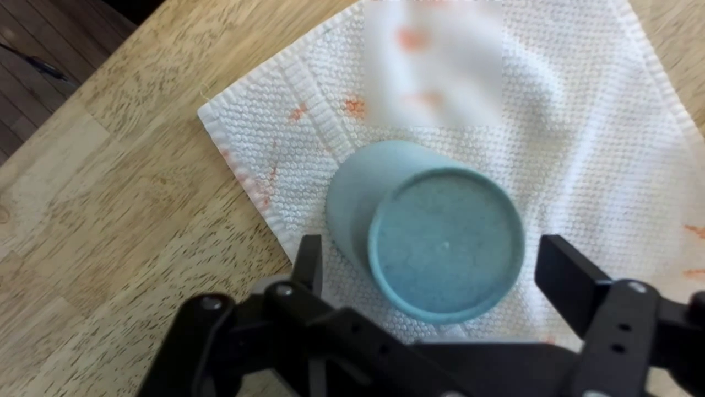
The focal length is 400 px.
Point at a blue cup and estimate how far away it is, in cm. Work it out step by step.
Location: (424, 221)
Edges: (374, 279), (479, 173)
Size in the image = sqrt((479 - 374)^2 + (279 - 173)^2) = 149 px
True size ≈ 4.9 cm
Distance from the camera = focal length * true size / size in the image = 400 * 4.9 / 149 = 13.2 cm
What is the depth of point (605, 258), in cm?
26.8
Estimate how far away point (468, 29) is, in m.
0.254
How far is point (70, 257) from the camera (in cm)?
26.3
